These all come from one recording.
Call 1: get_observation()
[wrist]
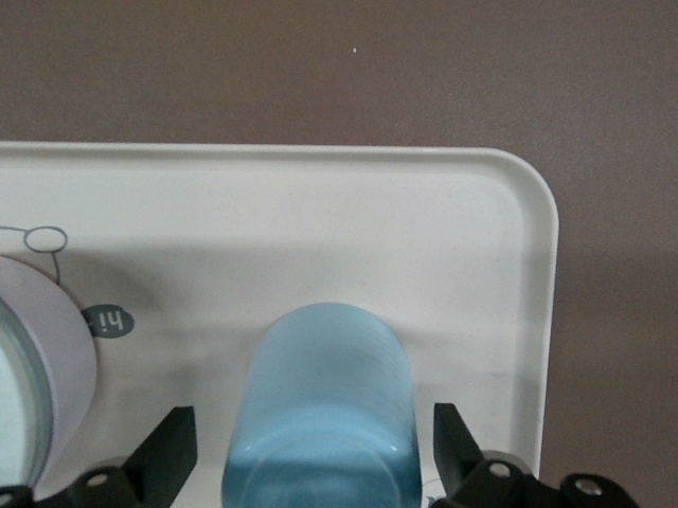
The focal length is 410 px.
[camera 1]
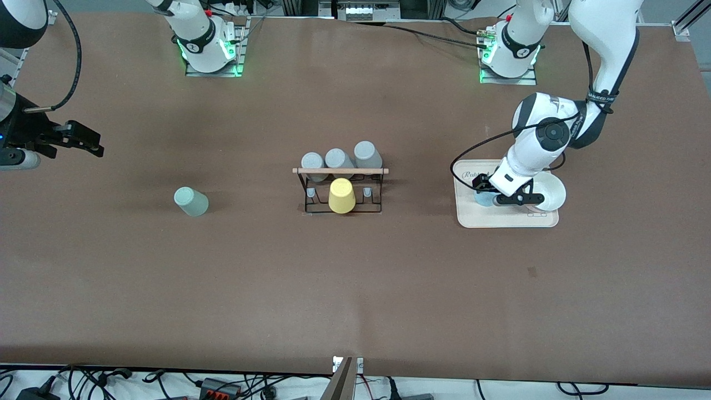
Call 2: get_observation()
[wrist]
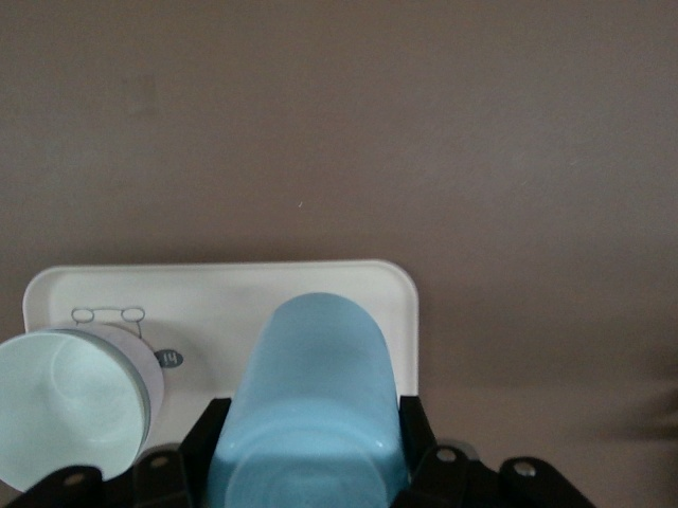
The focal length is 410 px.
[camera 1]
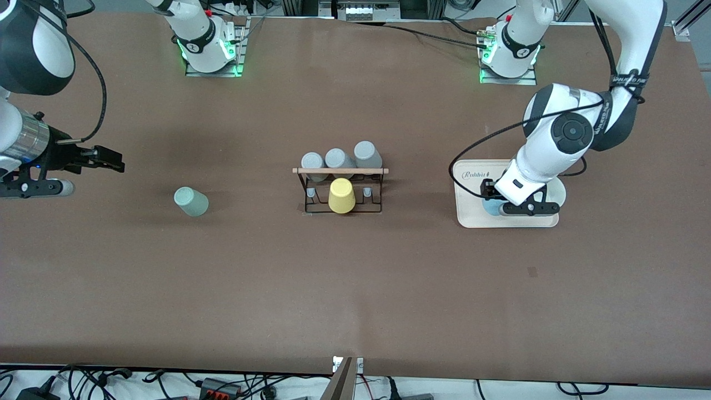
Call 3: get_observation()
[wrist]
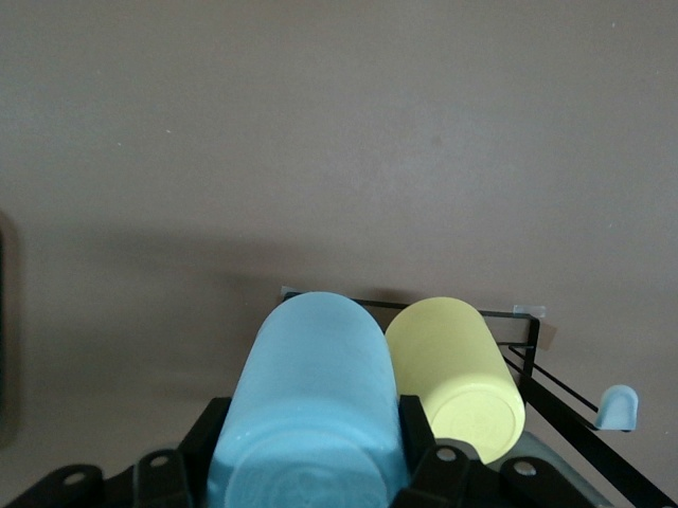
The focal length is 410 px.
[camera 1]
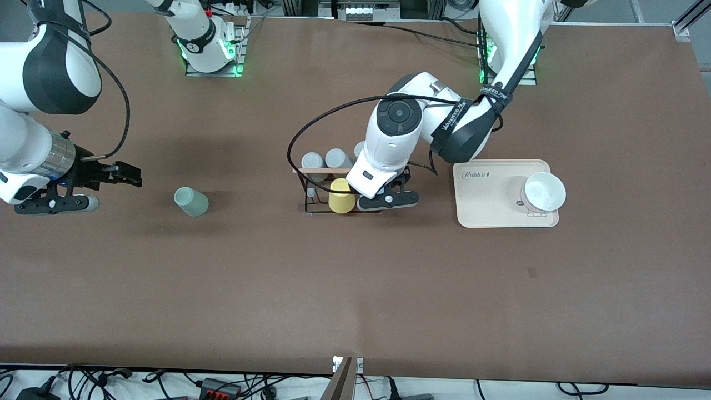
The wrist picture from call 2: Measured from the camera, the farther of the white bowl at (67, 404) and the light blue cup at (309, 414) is the white bowl.
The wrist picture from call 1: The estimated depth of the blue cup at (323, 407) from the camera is 0.112 metres.
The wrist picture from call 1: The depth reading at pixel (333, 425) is 0.109 metres.
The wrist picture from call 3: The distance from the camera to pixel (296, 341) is 0.154 metres.
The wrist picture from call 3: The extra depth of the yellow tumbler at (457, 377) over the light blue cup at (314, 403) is 0.085 metres.
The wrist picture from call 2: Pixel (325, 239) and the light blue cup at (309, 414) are 0.213 metres apart.
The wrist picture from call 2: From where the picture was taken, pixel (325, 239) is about 0.317 metres away.
